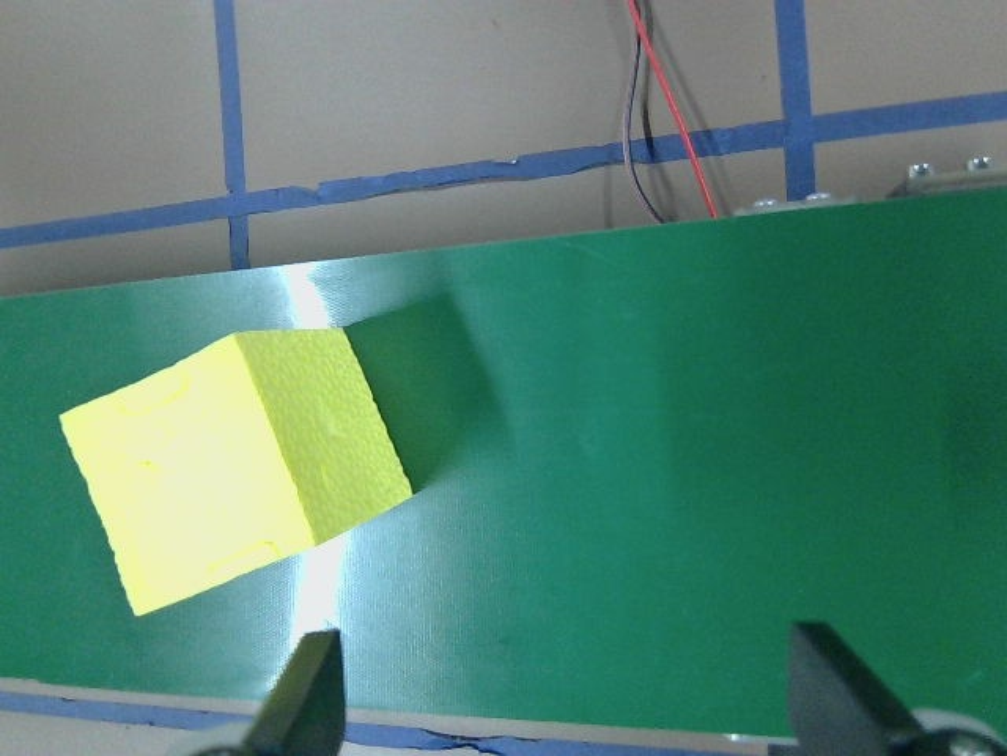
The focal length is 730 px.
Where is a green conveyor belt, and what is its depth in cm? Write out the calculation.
Pixel: (683, 440)
Opposite edges: (503, 243), (503, 715)
Size in the image = 715 - 243 = 472 px
Physical size ≈ 14.6 cm
Distance = focal length · physical size / size in the image = 730 · 14.6 / 472 = 22.6 cm
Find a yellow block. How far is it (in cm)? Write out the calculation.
Pixel: (249, 452)
Opposite edges: (193, 356), (276, 560)
Size in the image = √((276 - 193)² + (560 - 356)²) = 220 px
Physical size ≈ 5.5 cm
Distance = focal length · physical size / size in the image = 730 · 5.5 / 220 = 18.2 cm
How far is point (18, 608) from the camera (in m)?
0.28
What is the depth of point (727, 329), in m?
0.21
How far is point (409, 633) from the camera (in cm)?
23.4
